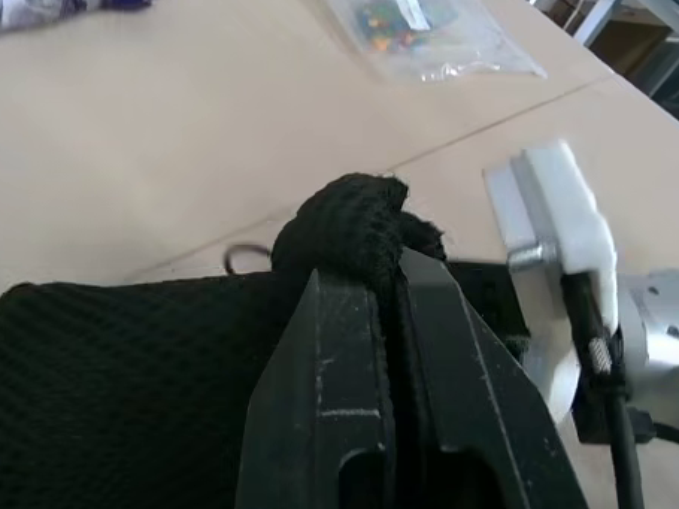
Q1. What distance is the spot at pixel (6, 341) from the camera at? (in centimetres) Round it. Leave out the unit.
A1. 12

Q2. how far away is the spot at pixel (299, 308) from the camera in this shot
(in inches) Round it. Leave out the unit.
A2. 3

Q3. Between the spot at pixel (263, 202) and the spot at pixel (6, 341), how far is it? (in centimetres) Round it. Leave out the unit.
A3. 21

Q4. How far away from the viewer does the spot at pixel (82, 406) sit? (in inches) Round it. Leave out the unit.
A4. 4

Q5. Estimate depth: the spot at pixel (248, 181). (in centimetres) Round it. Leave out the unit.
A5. 32

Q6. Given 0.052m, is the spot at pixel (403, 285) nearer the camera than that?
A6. Nope

